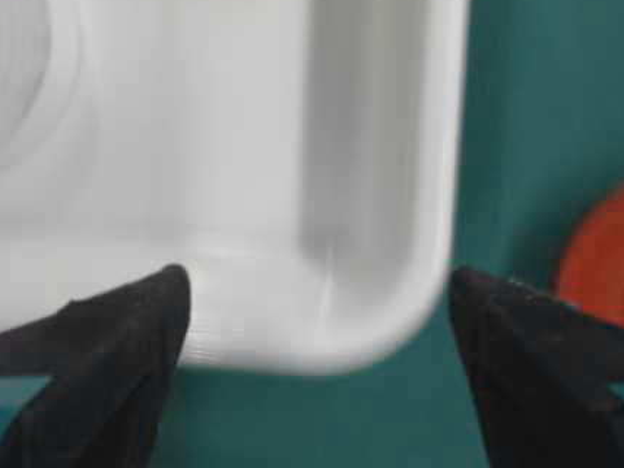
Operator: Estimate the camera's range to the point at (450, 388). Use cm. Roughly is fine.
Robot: 25
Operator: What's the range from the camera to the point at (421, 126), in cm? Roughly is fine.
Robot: 21
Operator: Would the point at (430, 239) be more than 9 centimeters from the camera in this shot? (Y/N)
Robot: Y
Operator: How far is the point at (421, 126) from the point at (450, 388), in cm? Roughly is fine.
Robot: 8
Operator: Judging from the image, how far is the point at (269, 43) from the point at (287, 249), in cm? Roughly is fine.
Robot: 6
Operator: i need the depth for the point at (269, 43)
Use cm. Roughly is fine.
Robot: 25
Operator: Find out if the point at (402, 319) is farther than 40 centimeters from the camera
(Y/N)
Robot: N
